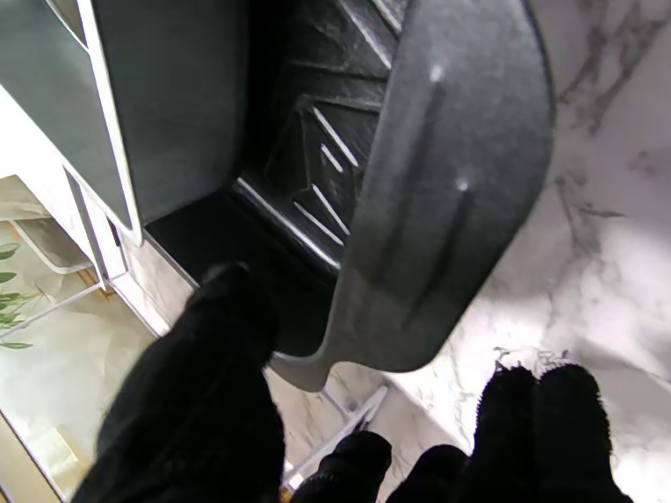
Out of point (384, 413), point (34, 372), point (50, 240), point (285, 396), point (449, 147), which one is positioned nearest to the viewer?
point (449, 147)

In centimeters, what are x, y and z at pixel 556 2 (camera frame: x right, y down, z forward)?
(5.6, -6.2, 12.3)

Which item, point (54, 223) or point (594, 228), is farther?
point (54, 223)

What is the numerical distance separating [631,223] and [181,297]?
425 mm

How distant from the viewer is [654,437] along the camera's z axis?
15.5 centimetres

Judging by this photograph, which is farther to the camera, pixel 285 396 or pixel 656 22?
pixel 285 396

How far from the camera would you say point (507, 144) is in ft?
0.283

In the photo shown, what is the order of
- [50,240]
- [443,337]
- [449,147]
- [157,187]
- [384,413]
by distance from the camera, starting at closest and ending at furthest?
[449,147] < [443,337] < [157,187] < [384,413] < [50,240]

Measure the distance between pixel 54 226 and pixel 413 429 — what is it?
3.120 ft

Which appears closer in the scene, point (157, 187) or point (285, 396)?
point (157, 187)

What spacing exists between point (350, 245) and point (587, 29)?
0.080 metres

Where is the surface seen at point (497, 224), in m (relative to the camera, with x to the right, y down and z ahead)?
(0.032, -0.005, 0.095)

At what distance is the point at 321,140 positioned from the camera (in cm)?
21.2

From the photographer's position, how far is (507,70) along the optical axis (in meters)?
0.081

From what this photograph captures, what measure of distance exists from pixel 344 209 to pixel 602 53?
123mm

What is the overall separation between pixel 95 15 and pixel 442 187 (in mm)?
117

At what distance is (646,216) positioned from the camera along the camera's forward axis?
0.128 metres

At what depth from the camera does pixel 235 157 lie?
9.76 inches

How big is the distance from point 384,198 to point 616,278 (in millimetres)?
81

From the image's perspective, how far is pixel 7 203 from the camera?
3.279 ft

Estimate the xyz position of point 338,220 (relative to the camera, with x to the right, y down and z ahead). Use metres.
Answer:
(0.002, -0.014, 0.230)

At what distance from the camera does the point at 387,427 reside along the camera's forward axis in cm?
29.6

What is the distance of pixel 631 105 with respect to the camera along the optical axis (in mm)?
120
